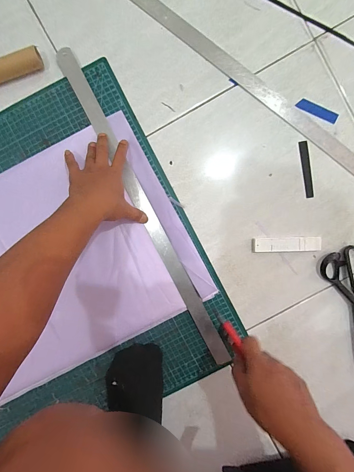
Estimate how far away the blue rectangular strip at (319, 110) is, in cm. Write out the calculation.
Opposite edges: (297, 102), (337, 120)
Real size: about 7.6 cm
Size in the image = sqrt((337 - 297)^2 + (120 - 102)^2) = 44 px
Focal length: about 250 px
Depth = focal length * real size / size in the image = 250 * 7.6 / 44 = 43.2 cm
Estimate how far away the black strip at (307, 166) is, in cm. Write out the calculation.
Opposite edges: (302, 141), (310, 198)
Real size: about 10.3 cm
Size in the image = sqrt((310 - 302)^2 + (198 - 141)^2) = 58 px
Depth = focal length * real size / size in the image = 250 * 10.3 / 58 = 44.4 cm
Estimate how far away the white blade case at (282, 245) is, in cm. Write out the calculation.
Opposite edges: (252, 245), (321, 244)
Real size: about 12.4 cm
Size in the image = sqrt((321 - 252)^2 + (245 - 244)^2) = 69 px
Depth = focal length * real size / size in the image = 250 * 12.4 / 69 = 44.9 cm
